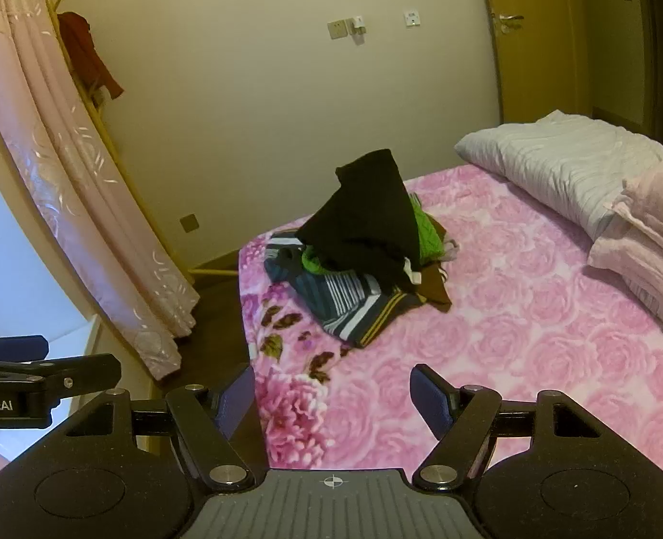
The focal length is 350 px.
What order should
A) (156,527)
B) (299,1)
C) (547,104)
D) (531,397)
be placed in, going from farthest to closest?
(547,104) → (299,1) → (531,397) → (156,527)

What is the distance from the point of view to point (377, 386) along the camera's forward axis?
0.595 metres

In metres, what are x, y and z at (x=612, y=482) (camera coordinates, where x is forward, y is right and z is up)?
(0.041, 0.052, -0.039)

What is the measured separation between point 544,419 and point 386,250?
63.0 centimetres

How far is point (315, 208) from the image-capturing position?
194.7cm

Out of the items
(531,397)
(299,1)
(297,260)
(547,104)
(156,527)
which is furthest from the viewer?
(547,104)

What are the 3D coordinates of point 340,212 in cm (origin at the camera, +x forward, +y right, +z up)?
(76.7, 2.0, 12.3)

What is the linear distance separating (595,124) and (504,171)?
1.778 ft

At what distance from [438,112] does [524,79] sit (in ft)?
1.971

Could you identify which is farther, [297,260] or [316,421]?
[297,260]

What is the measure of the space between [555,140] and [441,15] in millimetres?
1107

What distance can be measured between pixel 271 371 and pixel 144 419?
1.986 ft

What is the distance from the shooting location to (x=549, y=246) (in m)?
0.756

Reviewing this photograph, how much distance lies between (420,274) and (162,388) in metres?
1.219

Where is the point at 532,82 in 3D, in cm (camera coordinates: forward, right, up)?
(167.6, 119.1, 112.7)

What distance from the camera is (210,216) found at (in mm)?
1824

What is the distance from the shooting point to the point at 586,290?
62.8 cm

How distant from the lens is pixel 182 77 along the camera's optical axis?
4.571ft

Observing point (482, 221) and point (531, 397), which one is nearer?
point (531, 397)

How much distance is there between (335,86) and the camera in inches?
63.30

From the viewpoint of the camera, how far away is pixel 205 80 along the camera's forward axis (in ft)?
4.712

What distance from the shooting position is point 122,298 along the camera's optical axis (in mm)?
1105
